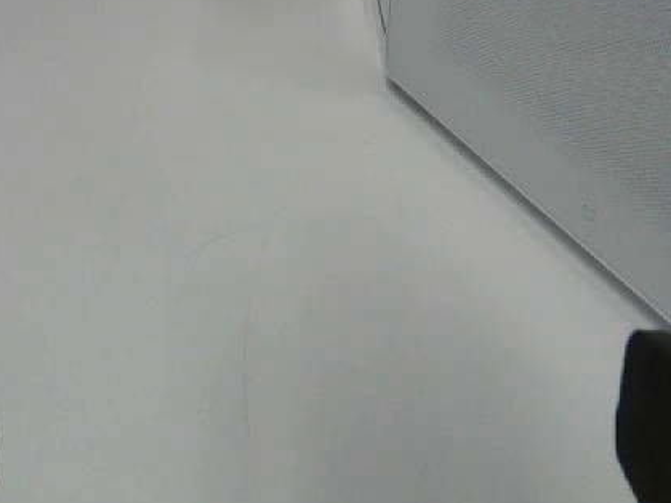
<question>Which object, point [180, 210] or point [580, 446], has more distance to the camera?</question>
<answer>Point [180, 210]</answer>
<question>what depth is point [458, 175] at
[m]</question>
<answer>Approx. 0.49 m</answer>
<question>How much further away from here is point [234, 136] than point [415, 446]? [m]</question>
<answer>Approx. 0.13 m</answer>
